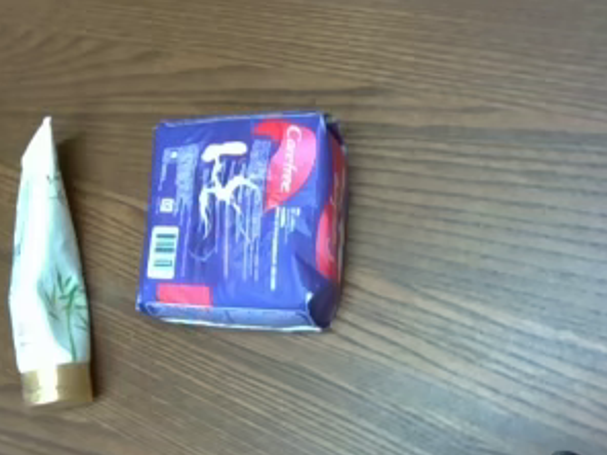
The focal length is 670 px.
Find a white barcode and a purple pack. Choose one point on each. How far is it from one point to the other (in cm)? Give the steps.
White barcode: at (165, 234), depth ≈ 42.4 cm
Purple pack: at (247, 181), depth ≈ 40.0 cm
Difference across the image ≈ 6.0 cm
Depth difference = 42.4 − 40.0 = 2.4 cm
Distance = √(difference across the image² + depth difference²) = √(6.0² + 2.4²) = 6.5 cm
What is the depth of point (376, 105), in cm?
44.2
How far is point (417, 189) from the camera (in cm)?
41.8
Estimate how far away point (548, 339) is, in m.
0.368
